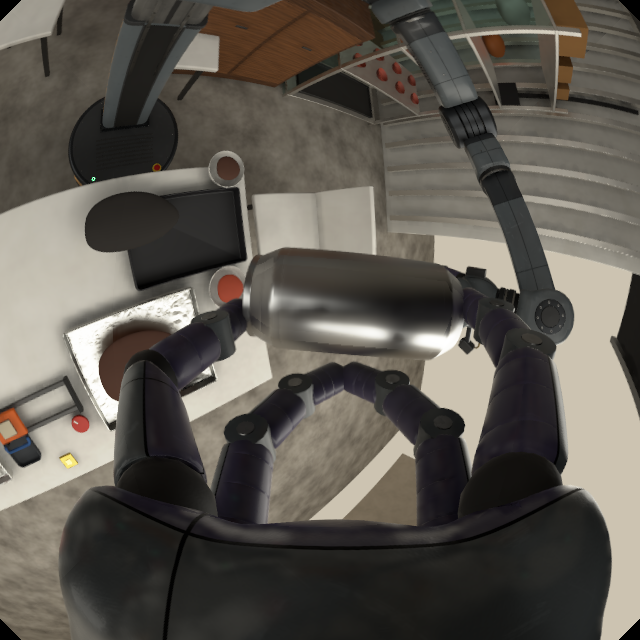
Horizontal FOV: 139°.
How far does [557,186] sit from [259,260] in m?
2.830

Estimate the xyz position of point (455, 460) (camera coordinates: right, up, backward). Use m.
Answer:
(0.051, -0.053, -0.080)

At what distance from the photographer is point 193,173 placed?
0.741 meters

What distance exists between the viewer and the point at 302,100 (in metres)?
1.706

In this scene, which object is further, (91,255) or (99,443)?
(99,443)

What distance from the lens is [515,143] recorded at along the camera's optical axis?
1600 millimetres

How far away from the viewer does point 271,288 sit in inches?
4.94

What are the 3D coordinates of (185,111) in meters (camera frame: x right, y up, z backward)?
(-0.847, 1.313, -1.142)

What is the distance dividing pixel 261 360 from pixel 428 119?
2.832 m

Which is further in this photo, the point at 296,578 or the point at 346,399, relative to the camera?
the point at 346,399

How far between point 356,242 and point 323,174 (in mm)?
1102

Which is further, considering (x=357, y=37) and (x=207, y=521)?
(x=357, y=37)

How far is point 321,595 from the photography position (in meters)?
0.016

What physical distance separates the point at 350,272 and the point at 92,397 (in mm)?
955

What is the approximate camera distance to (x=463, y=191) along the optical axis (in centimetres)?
211.4

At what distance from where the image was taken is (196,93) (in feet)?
3.719

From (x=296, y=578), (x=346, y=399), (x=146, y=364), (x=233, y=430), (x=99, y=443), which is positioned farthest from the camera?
(x=346, y=399)

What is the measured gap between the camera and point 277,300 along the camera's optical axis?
126 millimetres

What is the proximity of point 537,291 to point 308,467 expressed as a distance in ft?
10.894

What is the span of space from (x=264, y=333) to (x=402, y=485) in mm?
6427

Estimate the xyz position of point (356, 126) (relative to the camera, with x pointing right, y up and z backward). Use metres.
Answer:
(0.382, 2.024, -2.229)

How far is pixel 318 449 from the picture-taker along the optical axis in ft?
9.907

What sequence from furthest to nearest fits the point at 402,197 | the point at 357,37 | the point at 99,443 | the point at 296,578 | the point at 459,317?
the point at 402,197, the point at 357,37, the point at 99,443, the point at 459,317, the point at 296,578
